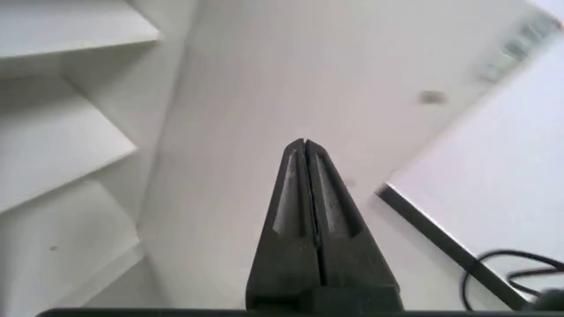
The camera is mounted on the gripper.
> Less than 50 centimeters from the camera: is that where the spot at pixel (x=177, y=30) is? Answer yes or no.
Yes.
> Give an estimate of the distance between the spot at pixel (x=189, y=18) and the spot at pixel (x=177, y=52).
Looks like 4 centimeters.
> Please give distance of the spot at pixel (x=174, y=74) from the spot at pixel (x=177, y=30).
Roughly 5 centimeters in a straight line.
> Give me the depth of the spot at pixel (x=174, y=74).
Around 34 centimeters.
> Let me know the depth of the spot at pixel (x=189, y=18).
Roughly 30 centimeters from the viewpoint.
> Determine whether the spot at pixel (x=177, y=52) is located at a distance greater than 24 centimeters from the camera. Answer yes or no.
Yes.
